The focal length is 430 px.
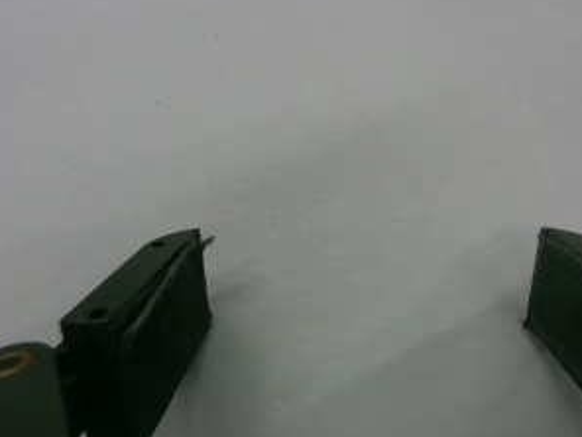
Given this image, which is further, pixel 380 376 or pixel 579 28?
pixel 579 28

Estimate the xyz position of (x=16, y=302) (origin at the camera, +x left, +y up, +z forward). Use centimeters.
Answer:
(6.8, -2.1, 11.3)

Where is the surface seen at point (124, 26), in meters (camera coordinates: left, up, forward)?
(0.061, 0.071, 0.166)

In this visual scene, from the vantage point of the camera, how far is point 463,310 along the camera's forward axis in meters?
0.10

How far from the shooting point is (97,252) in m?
0.12

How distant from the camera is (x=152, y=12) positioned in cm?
17.0

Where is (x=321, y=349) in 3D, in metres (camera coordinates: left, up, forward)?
(-0.007, -0.031, 0.101)

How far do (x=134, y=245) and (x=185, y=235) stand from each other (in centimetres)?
3.8

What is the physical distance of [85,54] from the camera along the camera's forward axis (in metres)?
0.16

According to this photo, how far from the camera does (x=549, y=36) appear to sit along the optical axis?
15.3 cm

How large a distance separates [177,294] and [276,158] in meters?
0.06

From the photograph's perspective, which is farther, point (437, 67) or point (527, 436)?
point (437, 67)

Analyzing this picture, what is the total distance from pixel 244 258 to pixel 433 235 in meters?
0.05

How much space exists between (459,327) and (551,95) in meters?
0.09

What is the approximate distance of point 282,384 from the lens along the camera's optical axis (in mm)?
98

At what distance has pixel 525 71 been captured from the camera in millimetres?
144

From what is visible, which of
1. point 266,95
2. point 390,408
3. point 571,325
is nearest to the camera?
point 571,325

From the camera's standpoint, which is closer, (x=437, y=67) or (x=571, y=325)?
(x=571, y=325)

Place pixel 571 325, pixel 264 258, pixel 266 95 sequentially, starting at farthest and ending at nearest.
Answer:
pixel 266 95 → pixel 264 258 → pixel 571 325

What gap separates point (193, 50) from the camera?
15.7 cm

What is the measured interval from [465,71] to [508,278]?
0.08 m

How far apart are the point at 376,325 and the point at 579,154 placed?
8.6cm

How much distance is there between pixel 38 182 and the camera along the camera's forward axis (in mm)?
132
